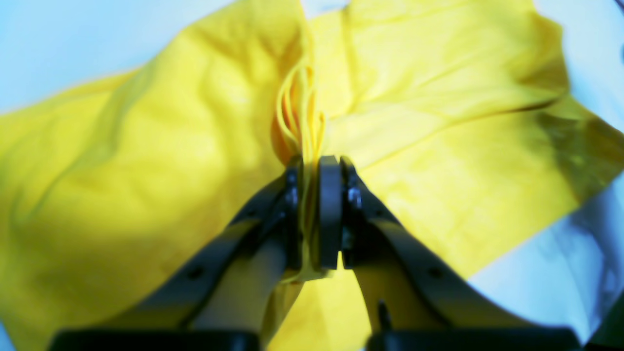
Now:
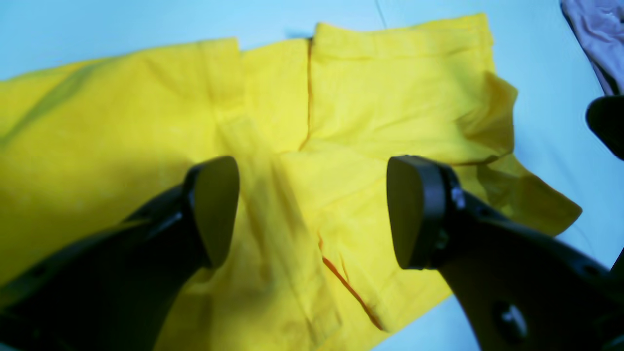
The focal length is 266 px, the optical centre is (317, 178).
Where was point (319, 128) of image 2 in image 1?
[365, 91]
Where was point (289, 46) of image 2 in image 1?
[326, 17]
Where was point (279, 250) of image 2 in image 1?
hidden
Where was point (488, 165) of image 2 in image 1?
[546, 109]
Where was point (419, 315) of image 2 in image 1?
[490, 264]
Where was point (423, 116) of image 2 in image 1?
[468, 66]
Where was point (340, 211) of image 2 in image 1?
[396, 167]
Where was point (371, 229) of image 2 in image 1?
[430, 182]
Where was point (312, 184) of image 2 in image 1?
[366, 143]
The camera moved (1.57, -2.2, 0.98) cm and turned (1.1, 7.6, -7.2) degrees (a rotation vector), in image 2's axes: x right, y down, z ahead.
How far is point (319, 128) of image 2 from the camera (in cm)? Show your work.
Same point in image 1: (365, 91)
Lens distortion: small
With the camera's turn undone = (365, 91) rotated by (-1.1, -7.6, 7.2) degrees = (339, 102)
Disparity in y = 102 - 128 = -26 px
Pixels from centre = 102 - 178 = -76 px
Depth = (focal length * move down - pixels from centre * move ahead) / disparity = (266 * (-2.2) - (-76) * 0.98) / (-26) = (-585.2 - (-74.48)) / (-26) = -510.72 / (-26) = 19.6 cm
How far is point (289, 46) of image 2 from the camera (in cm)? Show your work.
Same point in image 1: (326, 17)
Lens distortion: small
With the camera's turn undone = (326, 17) rotated by (-1.1, -7.6, 7.2) degrees = (310, 24)
Disparity in y = 24 - 46 = -22 px
Pixels from centre = 24 - 178 = -154 px
Depth = (focal length * move down - pixels from centre * move ahead) / disparity = (266 * (-2.2) - (-154) * 0.98) / (-22) = (-585.2 - (-150.92)) / (-22) = -434.28 / (-22) = 19.7 cm
